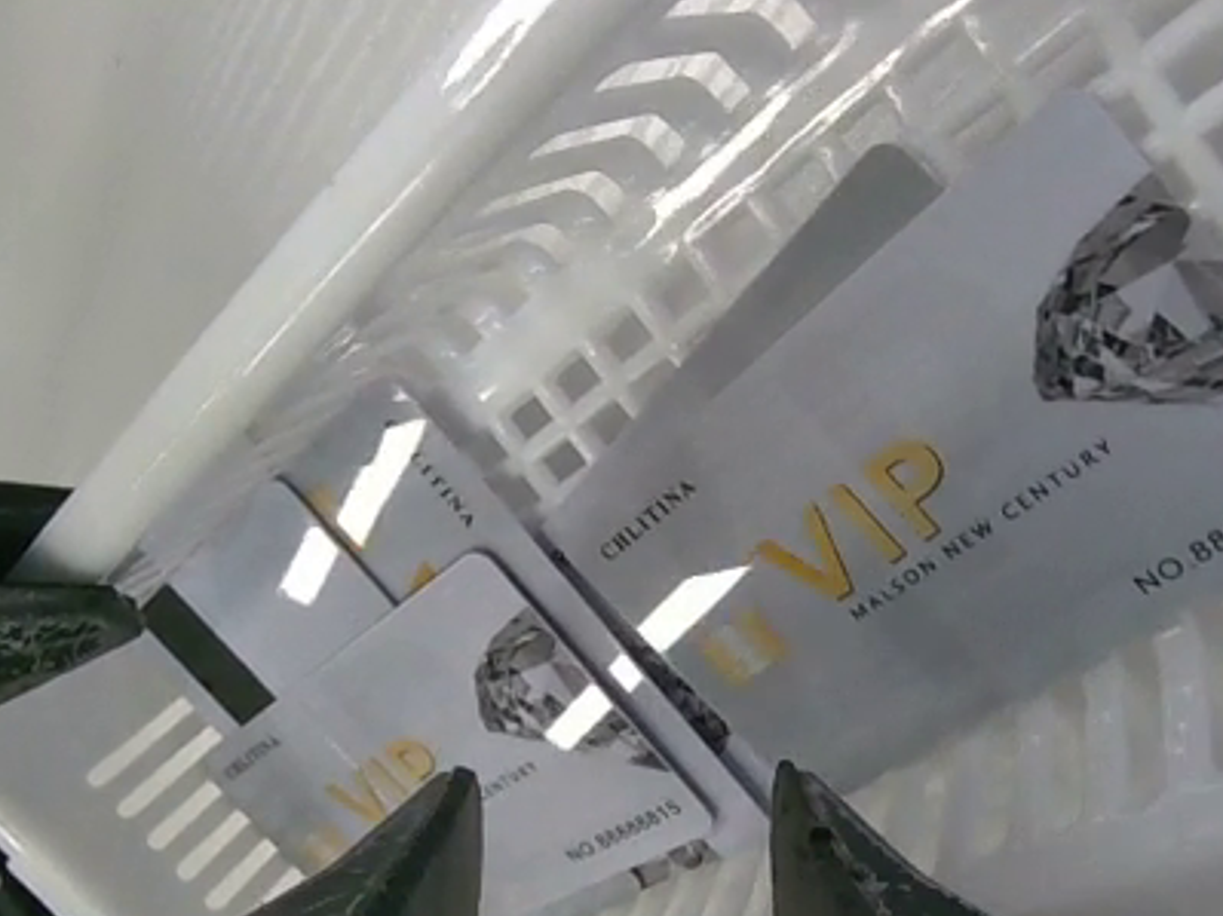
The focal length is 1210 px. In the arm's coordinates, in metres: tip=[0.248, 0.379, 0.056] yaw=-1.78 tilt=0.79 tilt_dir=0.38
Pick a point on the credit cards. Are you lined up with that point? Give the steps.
Credit cards: pixel (963, 503)
Where the gripper would land if lowered vertically: (715, 740)
Offset right in the picture: about 0.031 m
Offset up in the picture: about 0.035 m
Picture right, in the arm's axes = (cos(yaw), sin(yaw)) = (cos(-1.78), sin(-1.78)) = (-0.208, -0.978)
Picture up, in the arm's axes = (-sin(yaw), cos(yaw)) = (0.978, -0.208)
Move = offset right * picture right + offset up * picture up = 0.031 * (-0.208, -0.978) + 0.035 * (0.978, -0.208) = (0.028, -0.038) m
New position = tip + move = (0.248, 0.379) + (0.028, -0.038) = (0.276, 0.341) m
Length of the move = sqrt(0.028^2 + (-0.038)^2) = 0.047 m
Lined up (within 0.02 m)? 0.047 >= 0.02, so no
